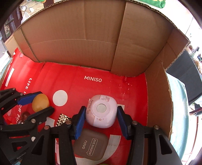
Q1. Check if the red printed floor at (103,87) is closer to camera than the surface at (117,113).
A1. no

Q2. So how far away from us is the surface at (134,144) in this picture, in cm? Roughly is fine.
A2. Looks like 5 centimeters.

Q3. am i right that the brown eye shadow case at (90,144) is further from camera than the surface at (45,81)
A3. no

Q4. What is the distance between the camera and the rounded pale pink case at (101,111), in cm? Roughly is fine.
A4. Its depth is about 10 centimeters.

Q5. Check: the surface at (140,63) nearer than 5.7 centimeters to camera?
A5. no

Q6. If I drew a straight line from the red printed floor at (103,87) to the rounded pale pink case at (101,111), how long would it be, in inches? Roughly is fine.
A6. roughly 2 inches

